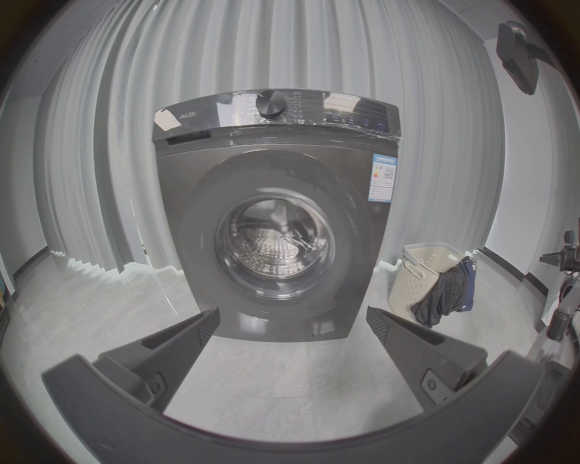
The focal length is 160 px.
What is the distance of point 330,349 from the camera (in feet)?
1.812

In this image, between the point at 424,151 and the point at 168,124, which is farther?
the point at 424,151

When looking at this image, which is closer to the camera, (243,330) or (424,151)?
(243,330)

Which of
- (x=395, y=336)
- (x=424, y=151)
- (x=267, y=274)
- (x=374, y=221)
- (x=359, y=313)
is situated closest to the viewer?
(x=395, y=336)

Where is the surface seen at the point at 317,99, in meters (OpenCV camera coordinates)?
(0.057, -0.267, 0.258)

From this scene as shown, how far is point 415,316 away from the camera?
496 mm

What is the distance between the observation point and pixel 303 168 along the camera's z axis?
0.285m

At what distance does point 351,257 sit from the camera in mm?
366

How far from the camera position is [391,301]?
0.726m

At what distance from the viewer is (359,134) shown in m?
0.281

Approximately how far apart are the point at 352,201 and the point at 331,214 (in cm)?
5.2

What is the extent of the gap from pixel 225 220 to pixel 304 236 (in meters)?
0.202

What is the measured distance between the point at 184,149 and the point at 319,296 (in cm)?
50.2

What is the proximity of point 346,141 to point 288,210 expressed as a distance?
0.199 metres

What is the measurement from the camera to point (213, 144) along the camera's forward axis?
28.7 cm

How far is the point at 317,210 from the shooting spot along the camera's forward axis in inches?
13.04

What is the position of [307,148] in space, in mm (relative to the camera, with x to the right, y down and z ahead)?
(37, -170, 297)

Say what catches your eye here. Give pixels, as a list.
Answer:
- stand (565, 291)
